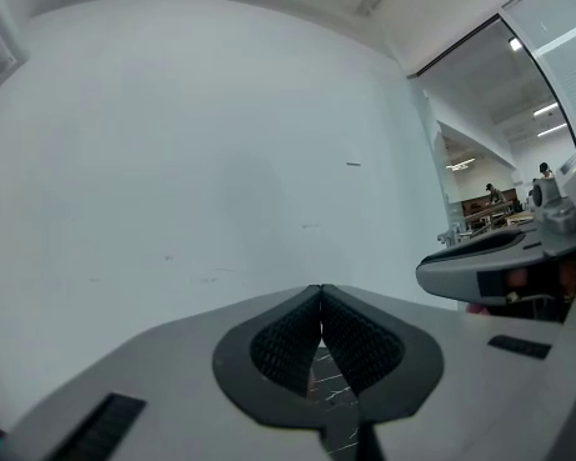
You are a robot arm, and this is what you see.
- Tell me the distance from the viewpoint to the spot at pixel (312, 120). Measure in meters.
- about 0.763m
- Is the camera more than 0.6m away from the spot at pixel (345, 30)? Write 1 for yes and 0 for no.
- 1
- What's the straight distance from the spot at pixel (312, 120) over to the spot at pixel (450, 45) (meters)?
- about 1.628m
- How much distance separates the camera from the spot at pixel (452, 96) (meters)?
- about 1.624m
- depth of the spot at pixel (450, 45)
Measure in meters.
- about 0.751m
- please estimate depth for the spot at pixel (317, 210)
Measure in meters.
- about 0.752m
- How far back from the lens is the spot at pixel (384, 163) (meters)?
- about 0.895m
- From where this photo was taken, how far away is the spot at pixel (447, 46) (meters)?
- about 0.774m
